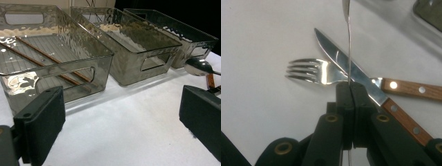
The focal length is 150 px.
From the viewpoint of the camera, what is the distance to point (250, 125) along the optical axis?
0.164 m

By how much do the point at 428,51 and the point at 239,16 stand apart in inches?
9.16

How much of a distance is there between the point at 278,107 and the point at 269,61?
0.055m

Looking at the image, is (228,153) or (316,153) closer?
(316,153)

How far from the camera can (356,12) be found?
17.8 cm

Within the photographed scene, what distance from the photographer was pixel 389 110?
5.49 inches

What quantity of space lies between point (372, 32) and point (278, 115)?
139 mm

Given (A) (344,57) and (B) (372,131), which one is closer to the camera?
(B) (372,131)

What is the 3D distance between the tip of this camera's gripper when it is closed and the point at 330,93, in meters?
0.051

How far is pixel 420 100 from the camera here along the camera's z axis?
0.149m

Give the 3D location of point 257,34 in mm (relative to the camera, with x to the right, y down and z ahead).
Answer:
(-91, -60, 187)

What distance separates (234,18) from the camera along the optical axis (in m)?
0.196

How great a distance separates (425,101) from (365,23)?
0.107 meters

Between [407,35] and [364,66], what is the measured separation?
0.060 m

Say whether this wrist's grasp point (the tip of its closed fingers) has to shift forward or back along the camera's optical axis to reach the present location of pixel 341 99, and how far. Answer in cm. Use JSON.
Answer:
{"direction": "back", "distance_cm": 2.6}

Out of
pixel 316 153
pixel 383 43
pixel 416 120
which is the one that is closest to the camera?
pixel 316 153

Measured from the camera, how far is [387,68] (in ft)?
0.525

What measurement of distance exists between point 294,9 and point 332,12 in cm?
4.8

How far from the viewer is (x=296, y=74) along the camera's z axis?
0.163 metres

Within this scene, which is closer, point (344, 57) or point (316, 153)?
point (316, 153)

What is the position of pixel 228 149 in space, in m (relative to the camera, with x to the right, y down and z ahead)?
(-0.110, 0.071, 0.162)

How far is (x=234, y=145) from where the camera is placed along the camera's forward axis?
162mm

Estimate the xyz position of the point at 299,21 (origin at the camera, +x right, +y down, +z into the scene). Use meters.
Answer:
(-0.039, -0.076, 0.184)

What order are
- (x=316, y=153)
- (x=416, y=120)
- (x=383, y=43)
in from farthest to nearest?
(x=383, y=43) → (x=416, y=120) → (x=316, y=153)

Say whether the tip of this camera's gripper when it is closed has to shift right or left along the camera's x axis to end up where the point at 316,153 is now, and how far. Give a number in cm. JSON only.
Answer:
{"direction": "left", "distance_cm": 1.7}

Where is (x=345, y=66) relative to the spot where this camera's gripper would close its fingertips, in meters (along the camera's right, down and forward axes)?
(0.003, -0.023, 0.043)

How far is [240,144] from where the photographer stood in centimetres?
16.1
